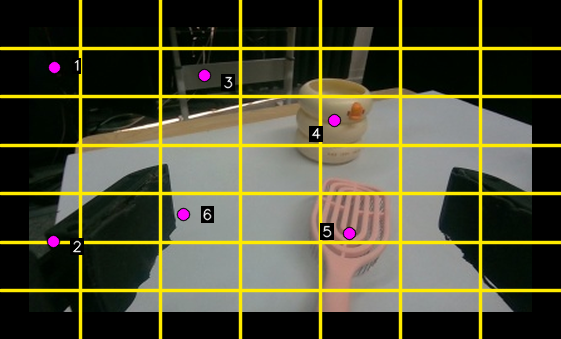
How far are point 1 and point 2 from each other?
approximately 146.1 cm
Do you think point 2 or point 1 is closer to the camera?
point 2
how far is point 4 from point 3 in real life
approximately 158.0 cm
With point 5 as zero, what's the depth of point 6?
approximately 4.8 cm
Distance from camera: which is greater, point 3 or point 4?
point 3
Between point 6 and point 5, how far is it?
approximately 17.4 cm
